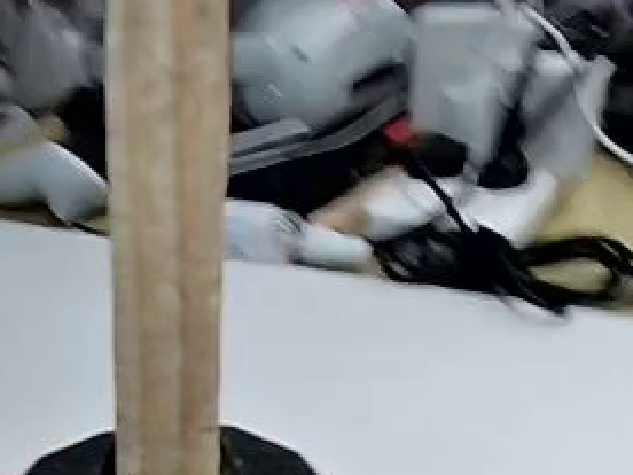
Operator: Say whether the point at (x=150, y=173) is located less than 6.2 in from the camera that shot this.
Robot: Yes.
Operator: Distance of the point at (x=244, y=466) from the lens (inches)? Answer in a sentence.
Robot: The distance from the camera to the point at (x=244, y=466) comes out to 3.2 in.
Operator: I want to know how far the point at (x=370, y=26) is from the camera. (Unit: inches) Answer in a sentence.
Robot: Looking through the camera, the point at (x=370, y=26) is about 23.0 in away.
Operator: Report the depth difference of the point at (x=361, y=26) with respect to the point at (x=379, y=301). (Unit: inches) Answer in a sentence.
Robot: The point at (x=361, y=26) is more remote from the camera than the point at (x=379, y=301) by 7.2 in.
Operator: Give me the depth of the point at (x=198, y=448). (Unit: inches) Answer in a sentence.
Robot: The camera sees the point at (x=198, y=448) at a depth of 2.9 in.
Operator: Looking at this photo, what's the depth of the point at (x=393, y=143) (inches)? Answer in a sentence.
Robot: The camera sees the point at (x=393, y=143) at a depth of 20.6 in.
